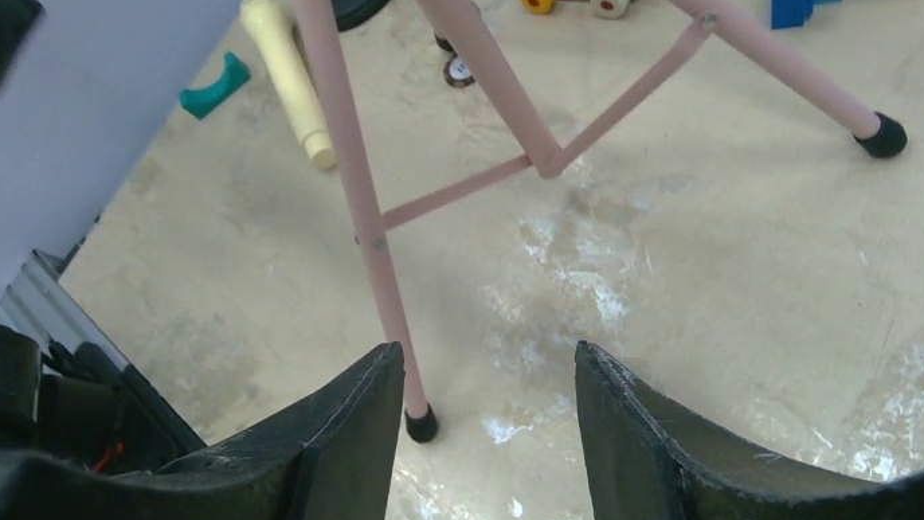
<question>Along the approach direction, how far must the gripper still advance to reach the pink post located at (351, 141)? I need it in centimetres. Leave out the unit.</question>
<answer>12.5</answer>
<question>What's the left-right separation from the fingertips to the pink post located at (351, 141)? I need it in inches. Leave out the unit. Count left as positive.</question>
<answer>2.2</answer>
